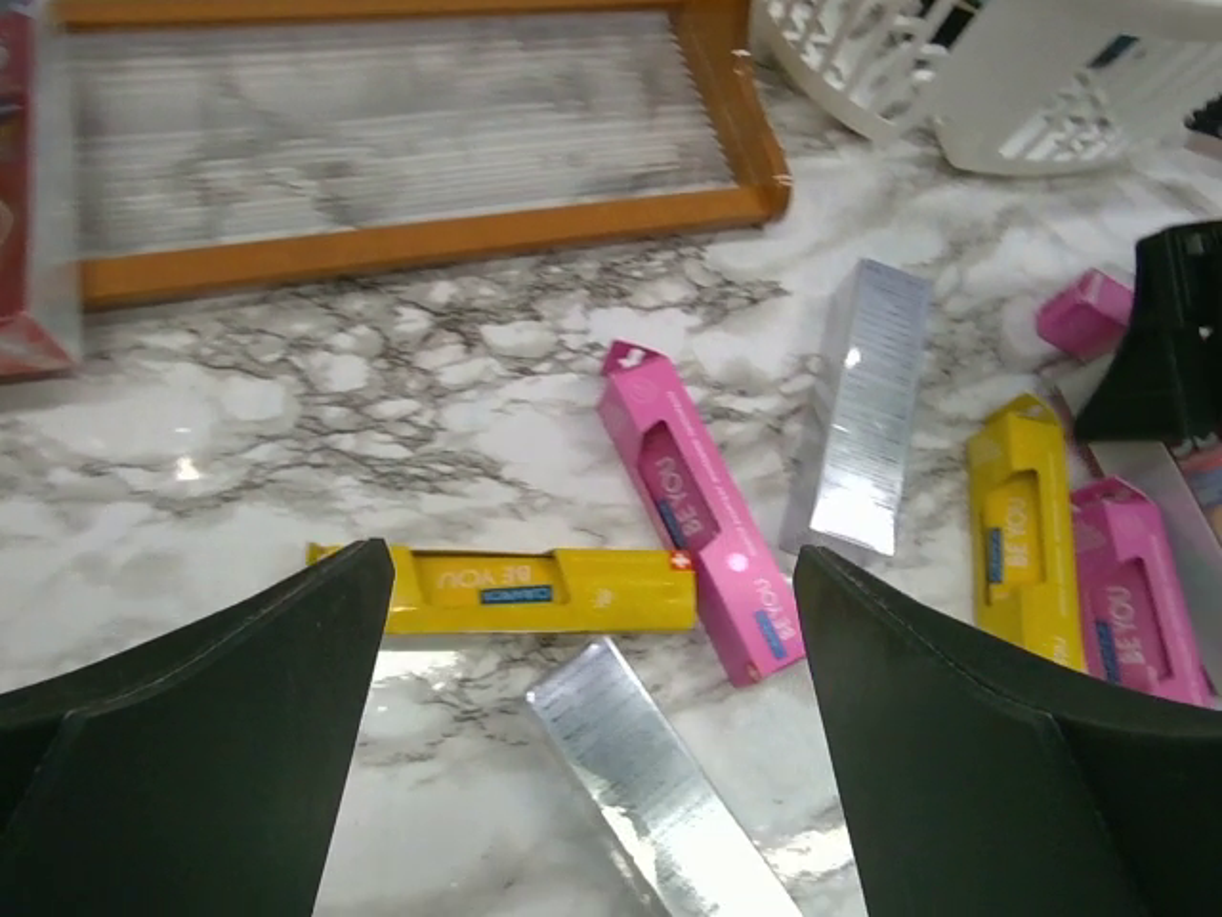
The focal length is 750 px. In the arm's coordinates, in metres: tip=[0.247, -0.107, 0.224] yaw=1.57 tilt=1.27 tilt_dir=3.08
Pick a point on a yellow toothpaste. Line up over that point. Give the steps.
Yellow toothpaste: at (569, 591)
Where the gripper would land: (509, 680)
Gap right in the image: about 0.022 m
Gap up in the image: about 0.034 m
Image right, in the arm's axes = (cos(yaw), sin(yaw)) = (cos(1.57), sin(1.57)) = (0.001, 1.000)
Image up, in the arm's axes = (-sin(yaw), cos(yaw)) = (-1.000, 0.001)
Move = gap right * image right + gap up * image up = 0.022 * (0.001, 1.000) + 0.034 * (-1.000, 0.001) = (-0.034, 0.022) m
Target = tip + move = (0.247, -0.107) + (-0.034, 0.022) = (0.213, -0.085) m
Distance to move = sqrt((-0.034)^2 + 0.022^2) = 0.040 m
Lined up before moving (within 0.02 m)? 0.040 >= 0.02, so no
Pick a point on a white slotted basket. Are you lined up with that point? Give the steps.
White slotted basket: at (1051, 86)
Where the gripper would land: (509, 680)
Gap right in the image: about 0.283 m
Gap up in the image: about 0.324 m
Image right, in the arm's axes = (cos(yaw), sin(yaw)) = (cos(1.57), sin(1.57)) = (0.001, 1.000)
Image up, in the arm's axes = (-sin(yaw), cos(yaw)) = (-1.000, 0.001)
Move = gap right * image right + gap up * image up = 0.283 * (0.001, 1.000) + 0.324 * (-1.000, 0.001) = (-0.324, 0.283) m
Target = tip + move = (0.247, -0.107) + (-0.324, 0.283) = (-0.077, 0.176) m
Distance to move = sqrt((-0.324)^2 + 0.283^2) = 0.430 m
Lined up (within 0.02 m)? 0.430 >= 0.02, so no
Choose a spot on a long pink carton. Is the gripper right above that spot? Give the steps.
Long pink carton: at (697, 511)
Where the gripper would land: (509, 680)
Gap right in the image: about 0.082 m
Gap up in the image: about 0.076 m
Image right, in the arm's axes = (cos(yaw), sin(yaw)) = (cos(1.57), sin(1.57)) = (0.001, 1.000)
Image up, in the arm's axes = (-sin(yaw), cos(yaw)) = (-1.000, 0.001)
Move = gap right * image right + gap up * image up = 0.082 * (0.001, 1.000) + 0.076 * (-1.000, 0.001) = (-0.076, 0.082) m
Target = tip + move = (0.247, -0.107) + (-0.076, 0.082) = (0.171, -0.025) m
Distance to move = sqrt((-0.076)^2 + 0.082^2) = 0.112 m
Lined up (within 0.02 m)? 0.112 >= 0.02, so no
